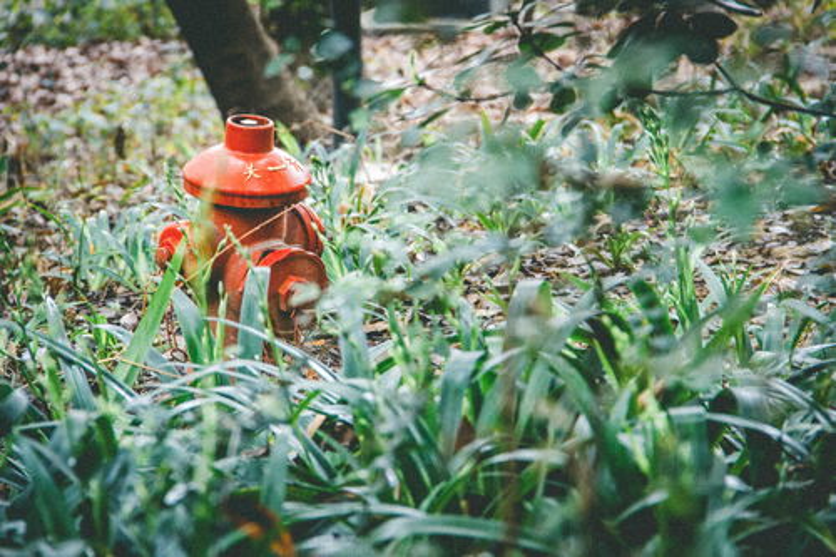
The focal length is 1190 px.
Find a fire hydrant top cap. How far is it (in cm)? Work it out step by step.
Location: (246, 168)
Endpoints: (186, 164), (310, 174)
Span in the image = sqrt((310 - 186)^2 + (174 - 164)^2) = 124 px
Physical span ≈ 30.0 cm
Distance = focal length * physical span / span in the image = 1190 * 30.0 / 124 = 287.9 cm
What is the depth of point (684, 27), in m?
2.138
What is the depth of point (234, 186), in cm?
283.7
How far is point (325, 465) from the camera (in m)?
2.408
